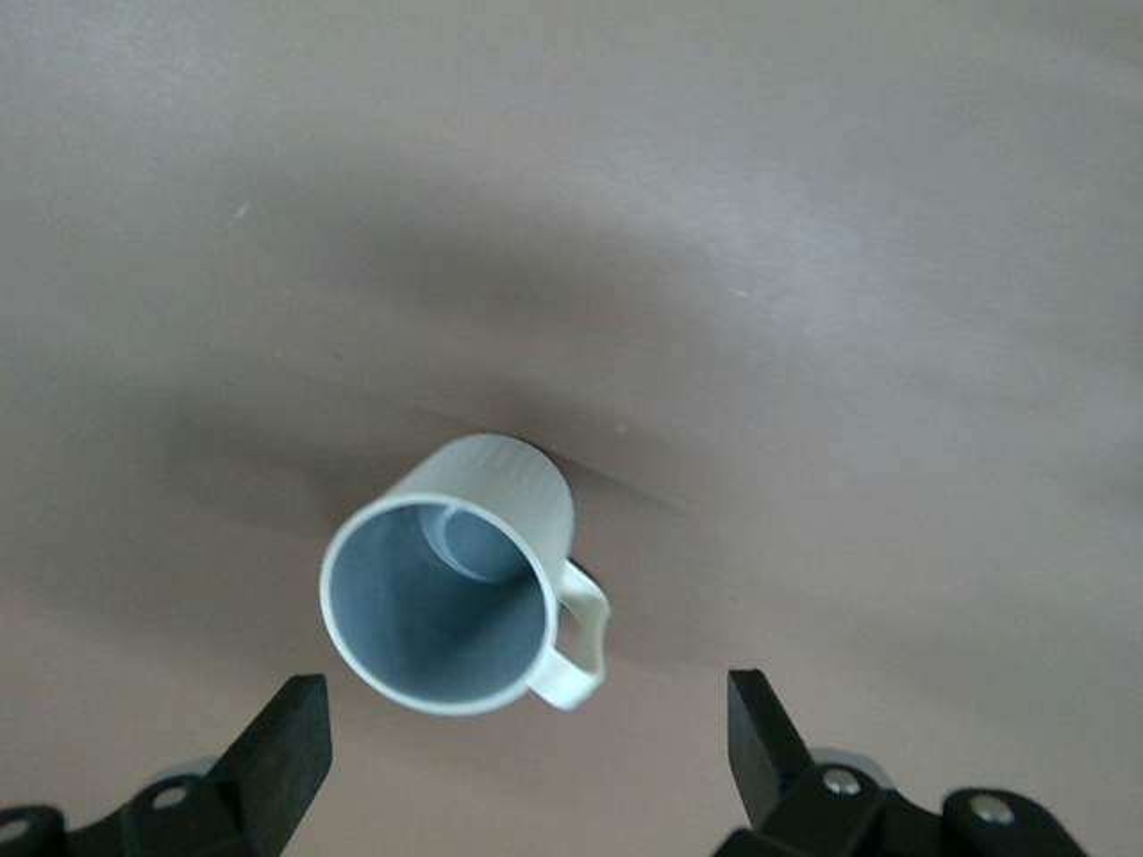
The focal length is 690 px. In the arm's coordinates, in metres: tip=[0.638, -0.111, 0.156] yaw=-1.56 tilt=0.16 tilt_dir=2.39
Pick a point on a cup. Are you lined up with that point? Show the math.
Cup: pixel (461, 574)
Spot straight below the gripper: (586, 484)
Gap right in the image ≈ -0.059 m
Gap up in the image ≈ -0.044 m
Image right, in the arm's axes = (cos(yaw), sin(yaw)) = (cos(-1.56), sin(-1.56)) = (0.011, -1.000)
Image up, in the arm's axes = (-sin(yaw), cos(yaw)) = (1.000, 0.011)
Move = gap right × image right + gap up × image up = -0.059 × (0.011, -1.000) + (-0.044) × (1.000, 0.011) = (-0.045, 0.059) m
Target = tip + move = (0.638, -0.111) + (-0.045, 0.059) = (0.593, -0.052) m
Length of the move = √((-0.045)² + 0.059²) = 0.074 m
Lined up (within 0.02 m)? 0.074 ≥ 0.02, so no
